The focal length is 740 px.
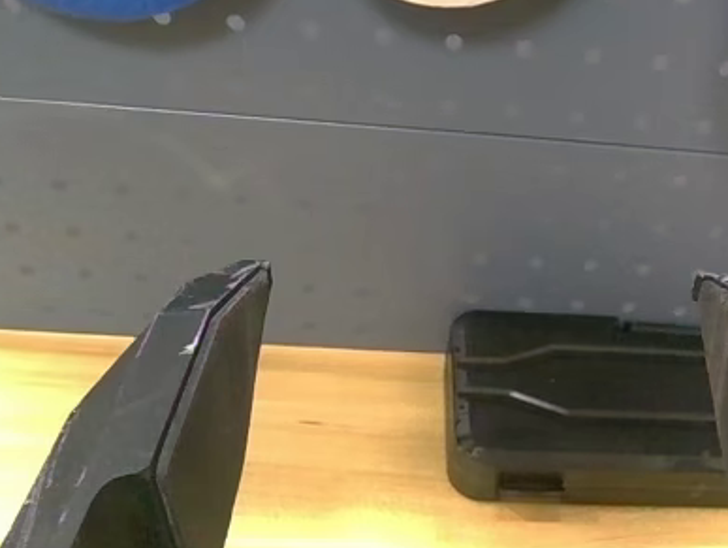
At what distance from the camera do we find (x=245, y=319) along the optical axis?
0.369 ft

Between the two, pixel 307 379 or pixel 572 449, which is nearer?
pixel 572 449

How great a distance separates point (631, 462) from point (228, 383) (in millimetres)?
232

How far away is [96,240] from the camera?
0.320 m

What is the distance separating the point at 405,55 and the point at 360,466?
0.168m

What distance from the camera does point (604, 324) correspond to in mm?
339

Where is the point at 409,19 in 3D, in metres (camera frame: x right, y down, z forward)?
(0.015, -0.086, 0.248)

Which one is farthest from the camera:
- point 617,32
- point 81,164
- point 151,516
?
point 81,164

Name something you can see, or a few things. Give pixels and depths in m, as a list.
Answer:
- black tray [585,403]: 0.307 m

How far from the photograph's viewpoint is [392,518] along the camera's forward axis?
29.8 cm

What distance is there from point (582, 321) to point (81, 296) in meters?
0.227

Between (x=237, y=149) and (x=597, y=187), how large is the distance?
0.142 metres

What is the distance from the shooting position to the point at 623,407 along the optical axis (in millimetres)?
306

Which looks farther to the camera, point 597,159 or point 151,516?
point 597,159

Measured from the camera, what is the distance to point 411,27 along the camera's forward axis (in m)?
0.250

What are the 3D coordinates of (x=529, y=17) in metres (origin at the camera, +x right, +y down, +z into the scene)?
(0.056, -0.087, 0.246)

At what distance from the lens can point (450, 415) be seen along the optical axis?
0.314 meters

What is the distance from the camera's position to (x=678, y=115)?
268 millimetres
